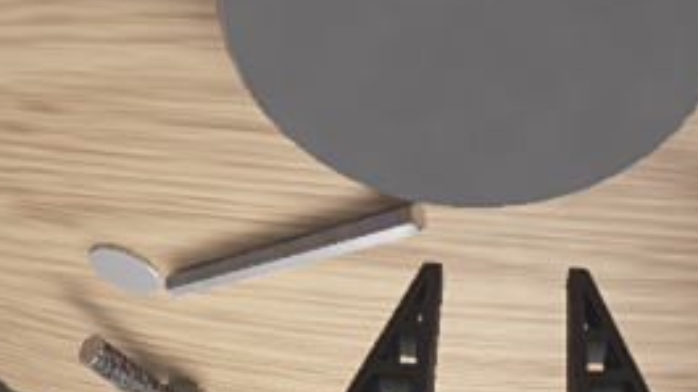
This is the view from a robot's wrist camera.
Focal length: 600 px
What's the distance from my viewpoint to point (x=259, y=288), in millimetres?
It's roughly 169 millimetres from the lens.
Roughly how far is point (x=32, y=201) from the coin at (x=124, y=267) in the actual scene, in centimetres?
Roughly 3.3 centimetres.
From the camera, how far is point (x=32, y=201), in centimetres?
The depth is 15.6 centimetres.
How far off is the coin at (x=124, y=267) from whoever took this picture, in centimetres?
That's 17.0 centimetres.
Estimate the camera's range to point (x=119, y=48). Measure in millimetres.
It's roughly 109 millimetres from the lens.
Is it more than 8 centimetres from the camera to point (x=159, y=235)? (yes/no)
yes
